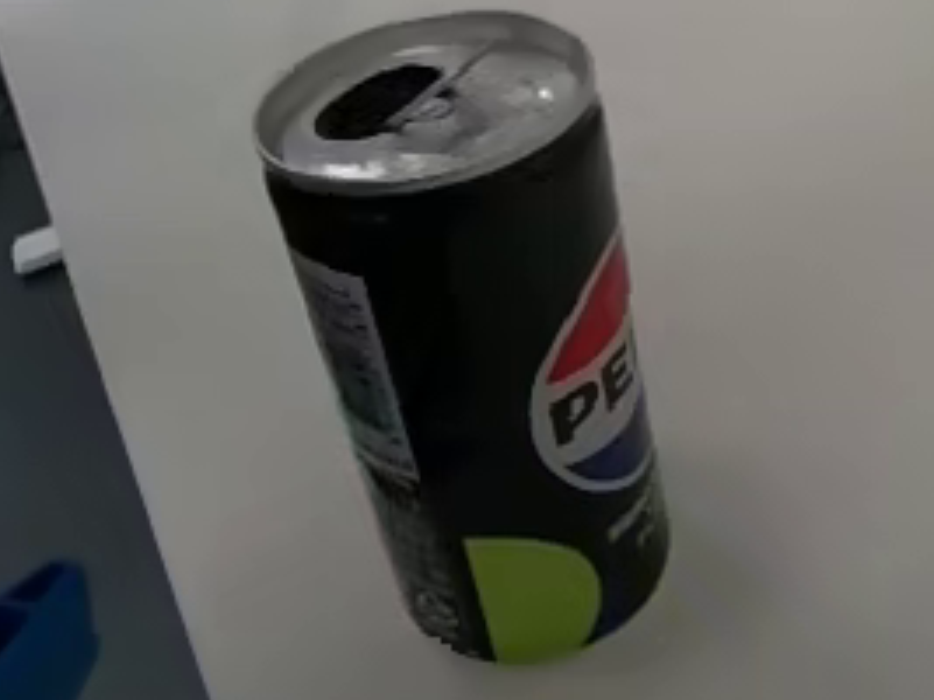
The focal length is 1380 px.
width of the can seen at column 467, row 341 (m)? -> Probably around 0.048 metres.
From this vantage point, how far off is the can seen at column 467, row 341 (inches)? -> Depth: 7.9 inches.
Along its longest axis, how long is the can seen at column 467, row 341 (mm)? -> 113 millimetres.
